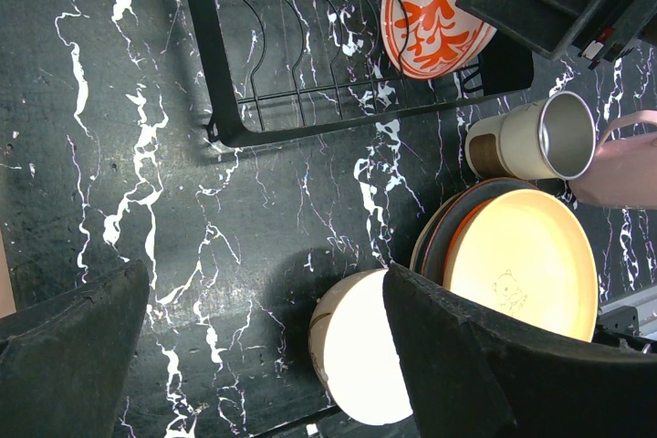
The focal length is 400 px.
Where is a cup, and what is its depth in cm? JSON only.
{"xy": [532, 143], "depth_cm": 33.6}
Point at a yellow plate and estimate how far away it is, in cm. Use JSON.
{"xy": [521, 264], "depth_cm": 38.2}
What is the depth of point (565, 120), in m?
0.367
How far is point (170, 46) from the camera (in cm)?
29.1
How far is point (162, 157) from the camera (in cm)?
29.0
